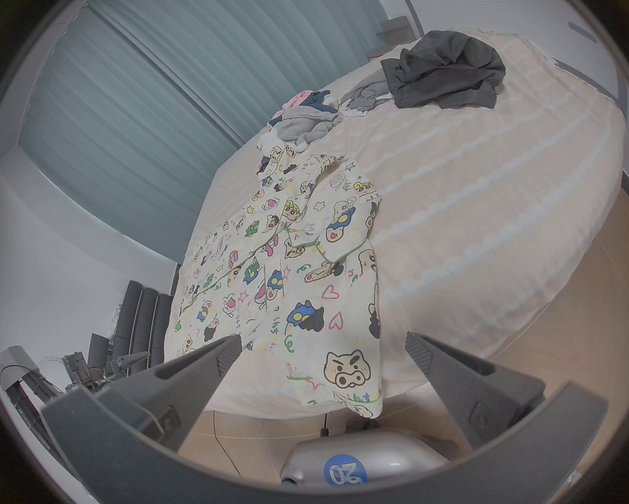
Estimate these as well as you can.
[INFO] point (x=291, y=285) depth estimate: 26 centimetres.
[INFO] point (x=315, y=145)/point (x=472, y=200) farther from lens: Point (x=315, y=145).
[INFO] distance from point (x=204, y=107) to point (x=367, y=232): 157 centimetres.
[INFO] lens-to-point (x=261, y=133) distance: 104 centimetres.
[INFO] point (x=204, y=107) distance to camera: 97 centimetres.
